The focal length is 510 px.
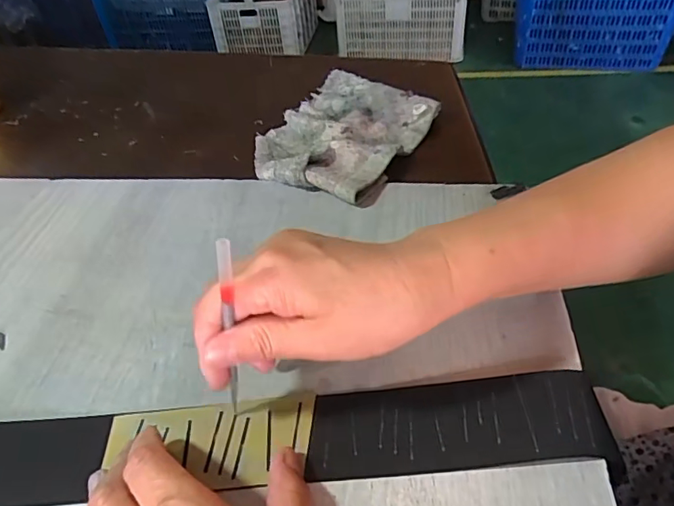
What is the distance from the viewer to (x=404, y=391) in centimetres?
29.5

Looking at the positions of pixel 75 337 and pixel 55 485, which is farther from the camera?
pixel 75 337

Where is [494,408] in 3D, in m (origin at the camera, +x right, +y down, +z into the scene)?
(0.086, 0.085, 0.277)

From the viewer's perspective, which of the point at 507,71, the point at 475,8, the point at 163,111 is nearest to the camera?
the point at 163,111

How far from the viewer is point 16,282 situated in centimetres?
38.2

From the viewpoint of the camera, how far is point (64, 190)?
0.462 metres

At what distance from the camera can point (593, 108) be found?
6.368ft

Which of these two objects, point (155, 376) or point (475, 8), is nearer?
point (155, 376)

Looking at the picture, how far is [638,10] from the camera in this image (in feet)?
6.130

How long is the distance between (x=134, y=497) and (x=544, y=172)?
1.885 metres

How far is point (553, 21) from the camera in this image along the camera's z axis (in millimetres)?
1962

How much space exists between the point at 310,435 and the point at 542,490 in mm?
121

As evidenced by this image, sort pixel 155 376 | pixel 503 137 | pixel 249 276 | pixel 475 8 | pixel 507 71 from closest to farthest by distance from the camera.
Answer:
1. pixel 249 276
2. pixel 155 376
3. pixel 503 137
4. pixel 507 71
5. pixel 475 8

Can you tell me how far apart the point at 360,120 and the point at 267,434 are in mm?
329

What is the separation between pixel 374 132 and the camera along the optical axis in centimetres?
50.0

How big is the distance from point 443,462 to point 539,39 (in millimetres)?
2182

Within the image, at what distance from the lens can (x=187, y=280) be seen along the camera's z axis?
1.230 ft

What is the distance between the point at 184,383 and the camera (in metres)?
0.313

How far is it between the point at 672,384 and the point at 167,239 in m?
1.177

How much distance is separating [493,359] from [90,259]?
0.309 meters

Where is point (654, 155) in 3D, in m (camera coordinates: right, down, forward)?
(0.191, -0.059, 0.304)

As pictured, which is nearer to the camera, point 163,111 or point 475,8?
point 163,111

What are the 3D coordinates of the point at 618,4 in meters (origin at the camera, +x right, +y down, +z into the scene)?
(1.034, -0.913, 1.857)
